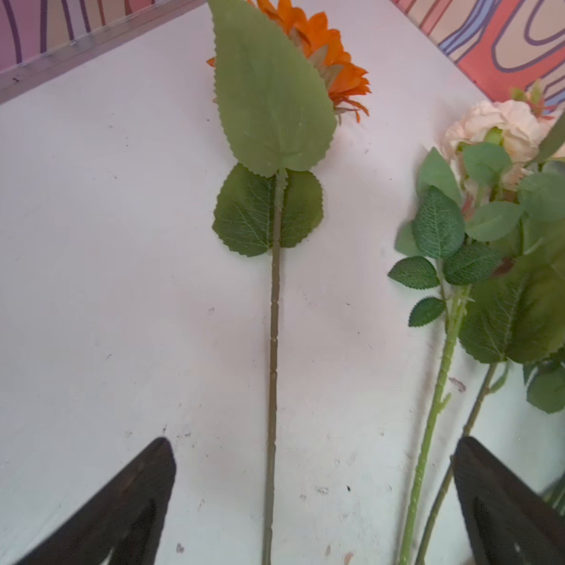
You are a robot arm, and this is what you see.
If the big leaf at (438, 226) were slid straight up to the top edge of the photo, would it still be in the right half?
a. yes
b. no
a
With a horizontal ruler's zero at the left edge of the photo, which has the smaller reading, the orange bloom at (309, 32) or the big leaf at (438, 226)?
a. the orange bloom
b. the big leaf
a
